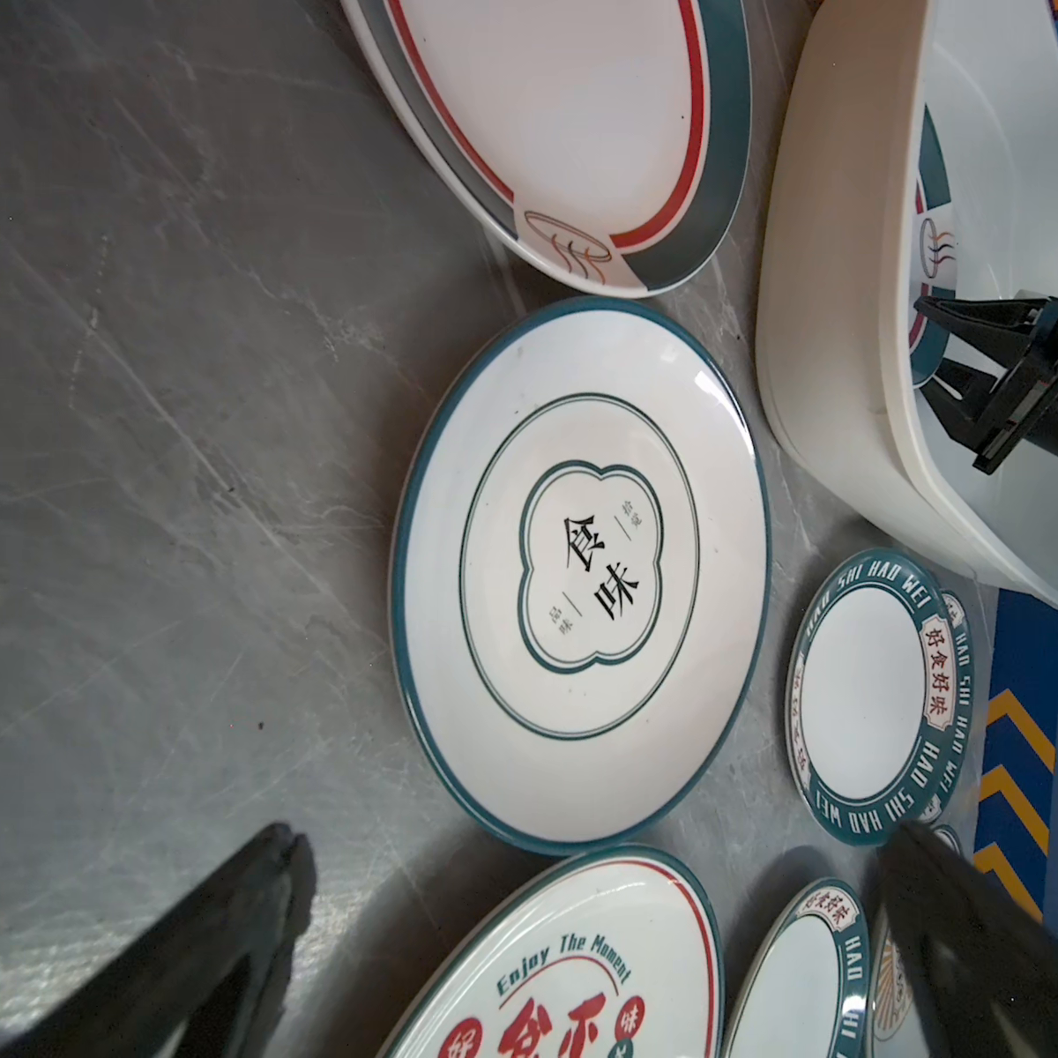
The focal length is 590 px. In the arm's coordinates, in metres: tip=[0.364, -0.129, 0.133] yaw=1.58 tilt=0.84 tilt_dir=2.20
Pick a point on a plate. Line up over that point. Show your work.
Plate: at (584, 512)
Spot straight below the gripper: (324, 690)
Error right in the picture ≈ 0.102 m
Error up in the picture ≈ 0.050 m
Picture right, in the arm's axes = (cos(yaw), sin(yaw)) = (cos(1.58), sin(1.58)) = (-0.009, 1.000)
Picture up, in the arm's axes = (-sin(yaw), cos(yaw)) = (-1.000, -0.009)
Move = error right × picture right + error up × picture up = 0.102 × (-0.009, 1.000) + 0.050 × (-1.000, -0.009) = (-0.051, 0.102) m
New position = tip + move = (0.364, -0.129) + (-0.051, 0.102) = (0.313, -0.027) m
Distance to move = √((-0.051)² + 0.102²) = 0.114 m
Lined up before moving (within 0.02 m)? 0.114 ≥ 0.02, so no
